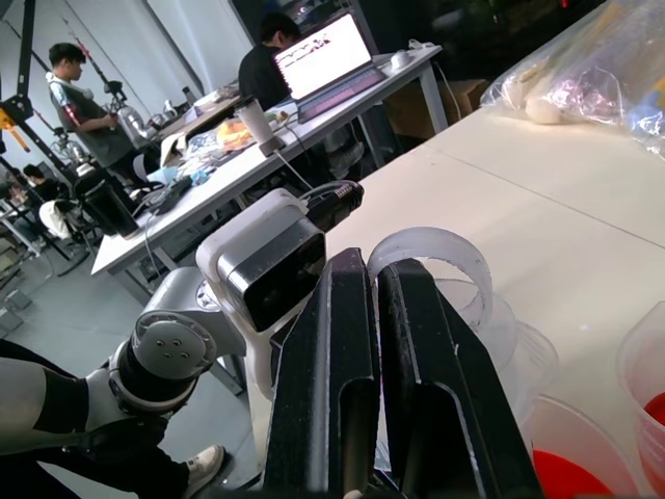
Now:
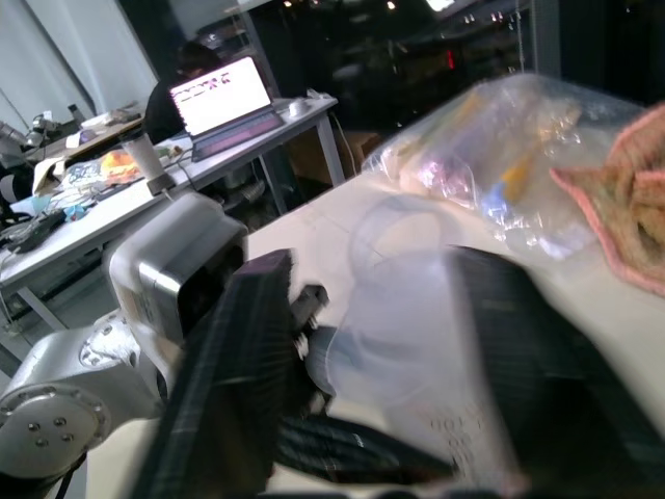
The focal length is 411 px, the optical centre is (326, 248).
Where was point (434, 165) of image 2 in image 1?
[569, 83]
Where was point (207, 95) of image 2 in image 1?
[309, 57]
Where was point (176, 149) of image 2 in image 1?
[282, 114]
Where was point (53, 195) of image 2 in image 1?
[179, 165]
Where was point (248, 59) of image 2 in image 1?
[348, 16]
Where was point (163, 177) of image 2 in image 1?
[273, 140]
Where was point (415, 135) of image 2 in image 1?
[541, 58]
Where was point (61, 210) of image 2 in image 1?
[188, 176]
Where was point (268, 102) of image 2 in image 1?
[368, 58]
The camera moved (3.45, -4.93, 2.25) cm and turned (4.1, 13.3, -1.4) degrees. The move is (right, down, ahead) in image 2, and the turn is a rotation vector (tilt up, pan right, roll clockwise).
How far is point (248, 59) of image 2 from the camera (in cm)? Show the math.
Match in image 1: (348, 16)
Lens distortion: small
Corrected for the turn = (348, 16) rotated by (-4.1, -13.3, 1.4) degrees = (258, 50)
Parallax in x = 258 − 248 = 10 px
Pixels from centre = 258 − 326 = -68 px
Depth = (focal length × move right − pixels from centre × move ahead) / parallax = (411 × 3.45 − (-68) × 2.25) / 10 = (1417.95 − (-153)) / 10 = 1570.95 / 10 = 157.1 cm
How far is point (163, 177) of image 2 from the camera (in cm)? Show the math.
Match in image 1: (273, 140)
Lens distortion: small
Corrected for the turn = (273, 140) rotated by (-4.1, -13.3, 1.4) degrees = (175, 163)
Parallax in y = 163 − 177 = -14 px
Pixels from centre = 163 − 248 = -85 px
Depth = (focal length × move down − pixels from centre × move ahead) / parallax = (411 × (-4.93) − (-85) × 2.25) / (-14) = (-2026.23 − (-191.25)) / (-14) = -1834.98 / (-14) = 131.1 cm
